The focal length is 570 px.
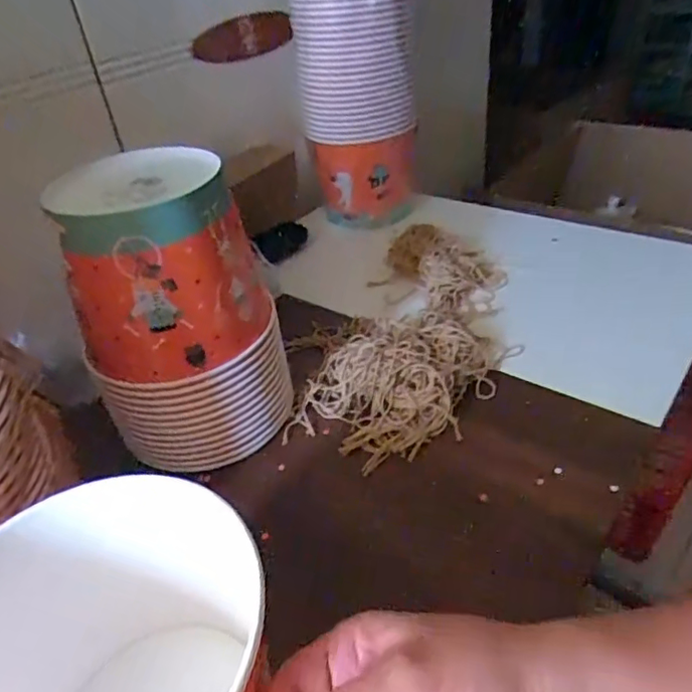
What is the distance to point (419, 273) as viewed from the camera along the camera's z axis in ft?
2.30

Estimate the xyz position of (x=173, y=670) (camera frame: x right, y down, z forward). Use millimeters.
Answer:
(-111, 208, 364)

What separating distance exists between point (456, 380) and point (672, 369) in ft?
1.61

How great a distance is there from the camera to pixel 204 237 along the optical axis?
401 millimetres

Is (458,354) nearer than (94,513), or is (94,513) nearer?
(94,513)

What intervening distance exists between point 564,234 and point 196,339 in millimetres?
591

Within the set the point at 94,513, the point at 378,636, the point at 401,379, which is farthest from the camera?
the point at 401,379

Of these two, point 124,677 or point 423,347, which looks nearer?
point 124,677

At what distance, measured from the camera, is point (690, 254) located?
30.85 inches

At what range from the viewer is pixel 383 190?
86.0 cm

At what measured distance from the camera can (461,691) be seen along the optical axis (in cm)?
21.9

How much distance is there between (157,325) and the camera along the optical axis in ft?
1.35

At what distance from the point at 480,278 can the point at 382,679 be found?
1.783ft

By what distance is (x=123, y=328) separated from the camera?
41.9cm

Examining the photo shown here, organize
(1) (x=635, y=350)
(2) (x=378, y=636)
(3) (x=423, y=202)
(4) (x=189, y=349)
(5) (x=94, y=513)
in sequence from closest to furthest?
(2) (x=378, y=636), (5) (x=94, y=513), (4) (x=189, y=349), (1) (x=635, y=350), (3) (x=423, y=202)

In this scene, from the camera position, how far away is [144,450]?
0.52 m

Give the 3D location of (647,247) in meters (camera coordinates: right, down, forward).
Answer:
(0.421, -0.137, 0.794)

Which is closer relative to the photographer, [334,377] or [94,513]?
[94,513]

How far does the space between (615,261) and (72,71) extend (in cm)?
72.8

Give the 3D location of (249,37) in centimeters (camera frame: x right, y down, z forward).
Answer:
(-13.2, -42.5, 78.3)

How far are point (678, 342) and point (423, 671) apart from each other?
77.5 cm

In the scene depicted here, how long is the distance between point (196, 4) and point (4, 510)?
2.607ft

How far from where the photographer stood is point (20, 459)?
34.1 centimetres
